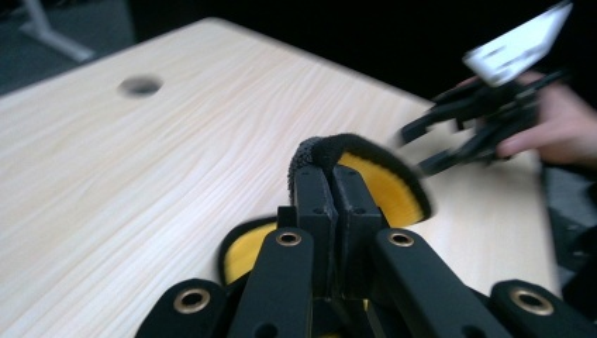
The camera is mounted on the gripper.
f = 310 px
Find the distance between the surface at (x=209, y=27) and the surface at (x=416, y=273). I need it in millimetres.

556 mm

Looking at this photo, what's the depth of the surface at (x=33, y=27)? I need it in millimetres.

1660 mm

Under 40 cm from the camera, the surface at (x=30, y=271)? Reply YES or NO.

YES

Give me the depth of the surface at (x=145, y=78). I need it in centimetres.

39.1 cm

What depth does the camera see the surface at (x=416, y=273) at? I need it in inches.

2.3 in

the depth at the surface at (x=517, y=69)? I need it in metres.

0.278 m

